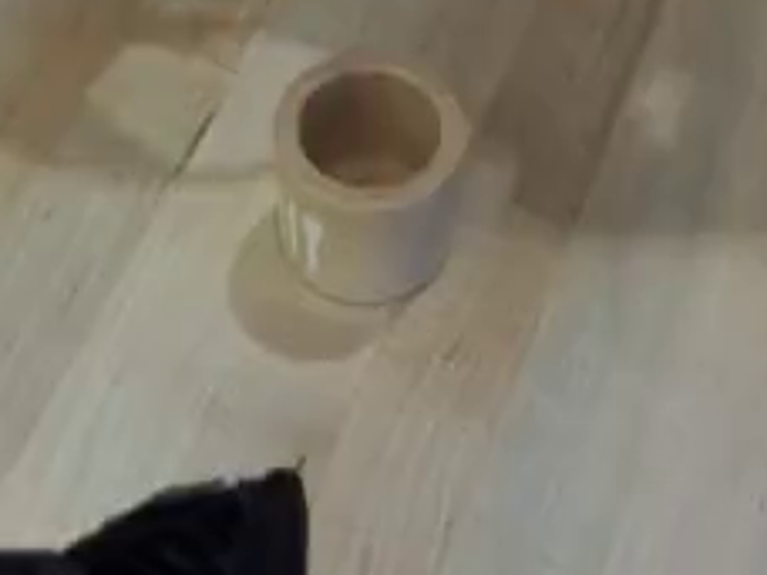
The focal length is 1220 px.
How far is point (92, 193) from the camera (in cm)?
42.9
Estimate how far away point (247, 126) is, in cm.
43.9
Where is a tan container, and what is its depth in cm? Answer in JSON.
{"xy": [368, 119], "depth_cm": 38.7}
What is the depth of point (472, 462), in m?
0.384
